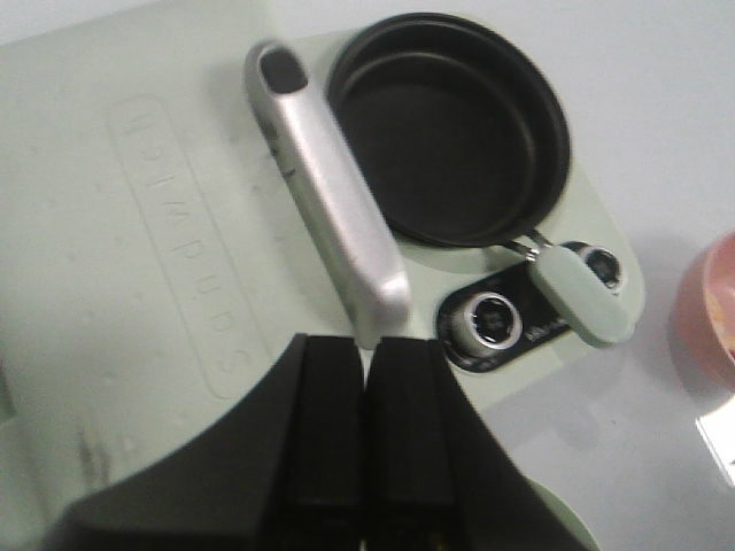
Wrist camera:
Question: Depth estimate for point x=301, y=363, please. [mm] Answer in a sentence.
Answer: From where the picture was taken, point x=301, y=363 is about 102 millimeters away.

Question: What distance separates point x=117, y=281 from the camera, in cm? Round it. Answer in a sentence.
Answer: In this image, the depth of point x=117, y=281 is roughly 23 centimeters.

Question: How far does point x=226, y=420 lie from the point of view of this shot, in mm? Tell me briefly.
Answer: Point x=226, y=420 is at a depth of 83 millimeters.

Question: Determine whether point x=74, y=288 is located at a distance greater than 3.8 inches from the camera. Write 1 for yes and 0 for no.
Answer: 1

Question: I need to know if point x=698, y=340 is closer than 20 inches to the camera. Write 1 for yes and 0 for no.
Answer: 1

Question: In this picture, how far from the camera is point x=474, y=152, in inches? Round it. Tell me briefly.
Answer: Measured from the camera, point x=474, y=152 is 15 inches away.

